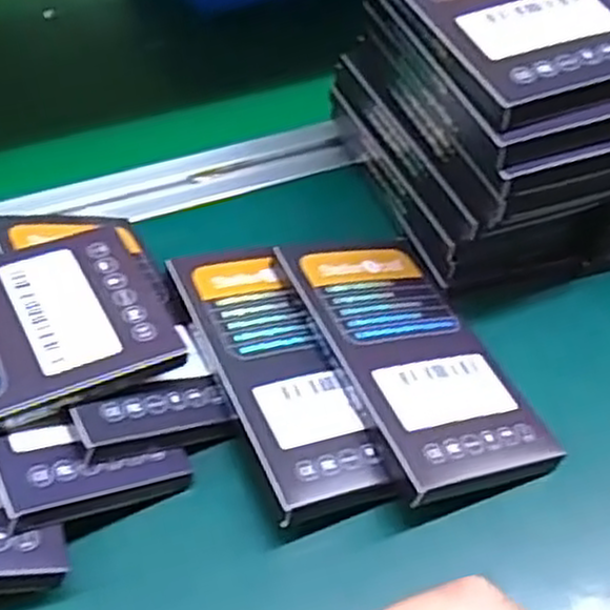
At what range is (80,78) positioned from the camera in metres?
0.72

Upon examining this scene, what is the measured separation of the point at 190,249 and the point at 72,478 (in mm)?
143

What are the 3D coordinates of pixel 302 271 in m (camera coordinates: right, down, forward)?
(-0.002, -0.015, 0.364)

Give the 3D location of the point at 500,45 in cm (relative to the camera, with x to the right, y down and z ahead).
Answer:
(7.7, -10.3, 32.5)

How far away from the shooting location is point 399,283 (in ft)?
1.26

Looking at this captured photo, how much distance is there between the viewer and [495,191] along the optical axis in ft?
1.07

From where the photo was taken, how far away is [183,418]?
1.044 feet

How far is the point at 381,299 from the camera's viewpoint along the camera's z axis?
0.37 m

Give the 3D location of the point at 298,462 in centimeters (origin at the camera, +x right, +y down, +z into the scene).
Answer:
(-0.3, 6.1, 30.9)

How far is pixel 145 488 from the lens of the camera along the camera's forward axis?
308 millimetres

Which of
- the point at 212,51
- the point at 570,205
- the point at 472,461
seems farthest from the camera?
the point at 212,51

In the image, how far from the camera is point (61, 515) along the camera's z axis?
0.28 meters

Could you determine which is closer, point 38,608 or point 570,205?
point 38,608

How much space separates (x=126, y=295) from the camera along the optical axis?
319 millimetres

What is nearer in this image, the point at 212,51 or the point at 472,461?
the point at 472,461

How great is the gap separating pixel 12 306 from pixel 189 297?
8.1 centimetres

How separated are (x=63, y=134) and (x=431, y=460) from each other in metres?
0.59

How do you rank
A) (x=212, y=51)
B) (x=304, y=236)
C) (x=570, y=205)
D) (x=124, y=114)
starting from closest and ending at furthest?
(x=570, y=205)
(x=304, y=236)
(x=212, y=51)
(x=124, y=114)

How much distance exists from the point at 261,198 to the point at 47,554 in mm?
226

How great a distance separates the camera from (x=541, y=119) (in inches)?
12.25

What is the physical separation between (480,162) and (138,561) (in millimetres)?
213

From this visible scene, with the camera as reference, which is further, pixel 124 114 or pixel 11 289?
pixel 124 114

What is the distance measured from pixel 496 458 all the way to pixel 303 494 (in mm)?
81
